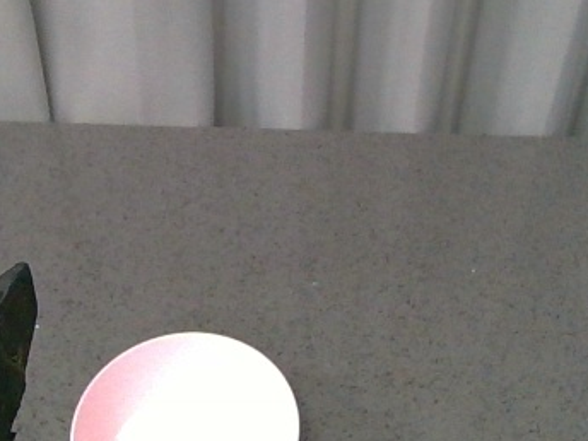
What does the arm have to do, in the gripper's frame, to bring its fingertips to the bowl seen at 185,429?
Move the gripper 4.5 cm to the left, 29.4 cm down and 18.8 cm forward.
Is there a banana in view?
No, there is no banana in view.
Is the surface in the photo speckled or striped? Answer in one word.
Speckled
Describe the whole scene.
A round, pink and white bowl sits on a grey speckled surface, partly cut off by the bottom of the photo. Pale, folded material that looks like a curtain runs along the back. Part of a dark object, likely a gripper finger, shows at the left edge.
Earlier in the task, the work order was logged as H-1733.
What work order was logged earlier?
The work order logged earlier was H-1733.
